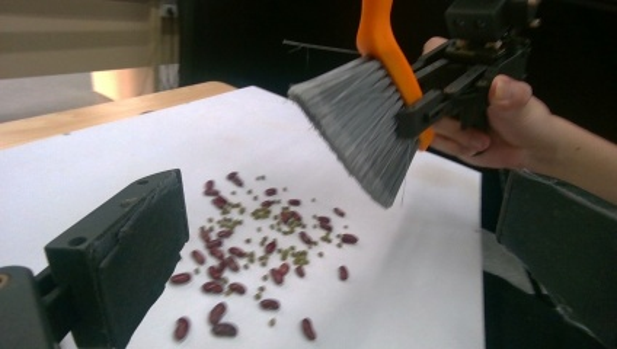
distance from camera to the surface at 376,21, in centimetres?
about 18.3 cm

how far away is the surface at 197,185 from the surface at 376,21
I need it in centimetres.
about 26.1 cm

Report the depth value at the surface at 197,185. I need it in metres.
about 0.358 m

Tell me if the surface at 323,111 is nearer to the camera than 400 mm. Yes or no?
yes

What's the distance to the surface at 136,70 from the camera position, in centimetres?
about 171.5 cm

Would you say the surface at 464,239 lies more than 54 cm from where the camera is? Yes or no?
no

